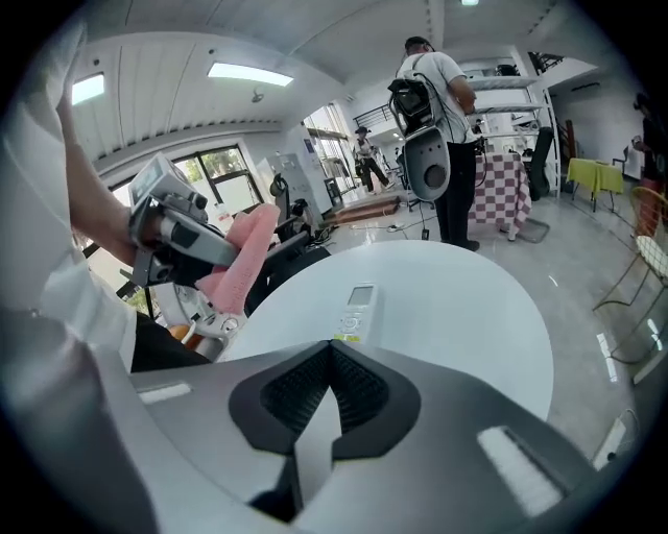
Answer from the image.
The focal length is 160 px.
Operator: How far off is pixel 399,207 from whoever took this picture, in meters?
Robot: 3.015m
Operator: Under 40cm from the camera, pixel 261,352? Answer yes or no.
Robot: yes
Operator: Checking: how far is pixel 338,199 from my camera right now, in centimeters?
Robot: 463.7cm
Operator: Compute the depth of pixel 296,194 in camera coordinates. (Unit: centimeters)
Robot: 323.9cm
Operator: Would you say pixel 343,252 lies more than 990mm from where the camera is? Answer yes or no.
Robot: no
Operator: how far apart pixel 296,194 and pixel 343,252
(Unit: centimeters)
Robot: 328.6cm
